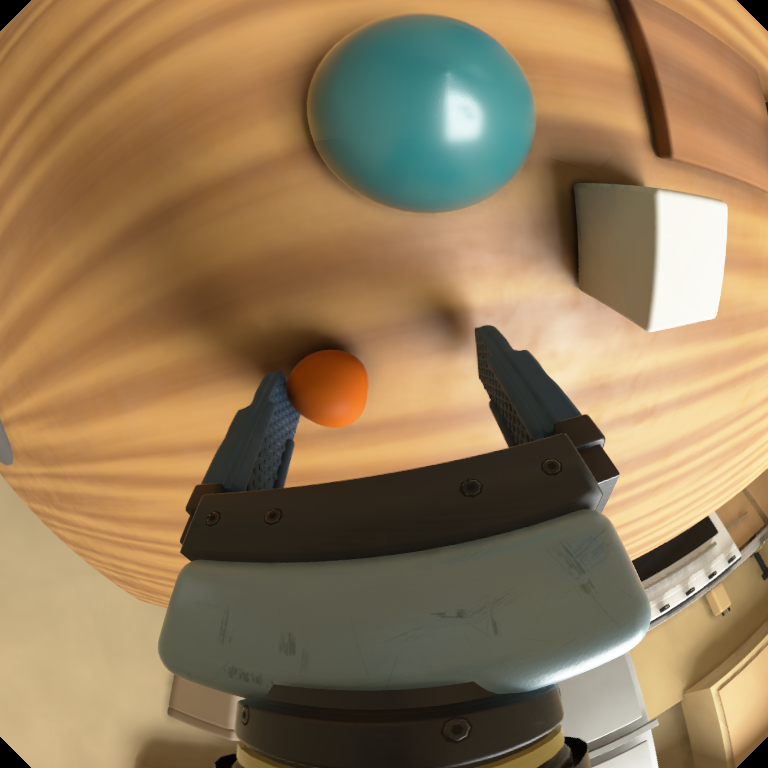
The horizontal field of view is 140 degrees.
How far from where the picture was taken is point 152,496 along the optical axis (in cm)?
23.9

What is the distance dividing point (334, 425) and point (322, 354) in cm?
3.4

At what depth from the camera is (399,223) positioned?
130 millimetres

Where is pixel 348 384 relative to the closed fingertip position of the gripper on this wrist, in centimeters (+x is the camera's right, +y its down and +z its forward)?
(-1.5, 0.6, -1.4)

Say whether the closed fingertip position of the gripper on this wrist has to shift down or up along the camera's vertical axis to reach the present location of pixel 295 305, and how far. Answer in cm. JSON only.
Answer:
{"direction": "up", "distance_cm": 3.4}

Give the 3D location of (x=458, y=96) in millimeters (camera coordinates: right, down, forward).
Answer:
(23, -88, 66)

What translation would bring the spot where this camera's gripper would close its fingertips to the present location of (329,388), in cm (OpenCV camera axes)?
(-2.3, 0.7, -1.7)

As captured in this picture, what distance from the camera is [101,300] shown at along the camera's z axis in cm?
13.7

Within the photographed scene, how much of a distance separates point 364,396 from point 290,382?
0.117 ft

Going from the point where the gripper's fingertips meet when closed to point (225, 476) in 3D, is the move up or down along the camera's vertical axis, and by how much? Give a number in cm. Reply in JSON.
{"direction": "down", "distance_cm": 3.6}

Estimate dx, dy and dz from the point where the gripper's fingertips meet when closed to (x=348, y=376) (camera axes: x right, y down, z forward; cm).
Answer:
(-1.5, 0.2, -1.2)

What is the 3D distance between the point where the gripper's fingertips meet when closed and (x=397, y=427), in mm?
53

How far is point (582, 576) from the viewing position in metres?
0.036

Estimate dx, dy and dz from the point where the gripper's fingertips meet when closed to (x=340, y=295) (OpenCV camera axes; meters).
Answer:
(-0.020, -0.038, -0.005)

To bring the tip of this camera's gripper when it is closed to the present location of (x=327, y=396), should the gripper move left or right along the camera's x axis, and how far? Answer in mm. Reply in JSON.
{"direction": "left", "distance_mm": 23}

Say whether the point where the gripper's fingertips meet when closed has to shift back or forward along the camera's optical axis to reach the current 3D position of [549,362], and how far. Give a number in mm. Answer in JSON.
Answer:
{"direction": "forward", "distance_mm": 18}

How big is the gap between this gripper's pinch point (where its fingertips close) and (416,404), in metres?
0.041

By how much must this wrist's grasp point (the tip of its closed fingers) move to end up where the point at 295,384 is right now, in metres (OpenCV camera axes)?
(-0.039, 0.006, -0.014)

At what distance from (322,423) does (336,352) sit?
0.034 metres

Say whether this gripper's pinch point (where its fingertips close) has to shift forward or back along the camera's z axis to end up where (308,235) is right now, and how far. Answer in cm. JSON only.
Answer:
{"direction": "back", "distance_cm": 2.2}
